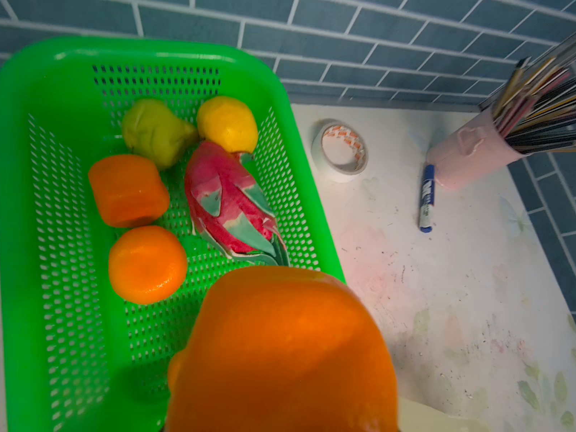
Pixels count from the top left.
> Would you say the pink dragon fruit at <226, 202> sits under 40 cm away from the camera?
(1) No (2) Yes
2
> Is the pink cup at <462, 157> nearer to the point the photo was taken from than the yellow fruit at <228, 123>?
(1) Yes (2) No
2
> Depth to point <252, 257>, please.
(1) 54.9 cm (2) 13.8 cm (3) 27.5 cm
3
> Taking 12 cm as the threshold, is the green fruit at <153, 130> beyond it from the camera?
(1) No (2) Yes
2
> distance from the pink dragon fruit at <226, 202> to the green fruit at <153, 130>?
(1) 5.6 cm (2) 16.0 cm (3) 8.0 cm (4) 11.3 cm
4
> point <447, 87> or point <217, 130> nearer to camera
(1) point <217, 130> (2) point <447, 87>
1
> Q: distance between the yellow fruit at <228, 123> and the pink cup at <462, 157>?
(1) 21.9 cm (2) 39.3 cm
2
